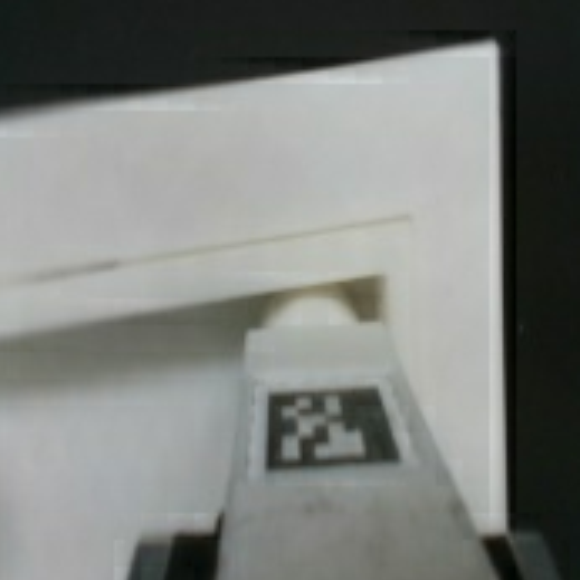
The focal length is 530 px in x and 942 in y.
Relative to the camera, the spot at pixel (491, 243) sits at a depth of 121 mm.
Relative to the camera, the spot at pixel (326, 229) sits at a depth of 122 mm.
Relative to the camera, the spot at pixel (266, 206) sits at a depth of 122 mm.
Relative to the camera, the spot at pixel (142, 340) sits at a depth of 153 mm.
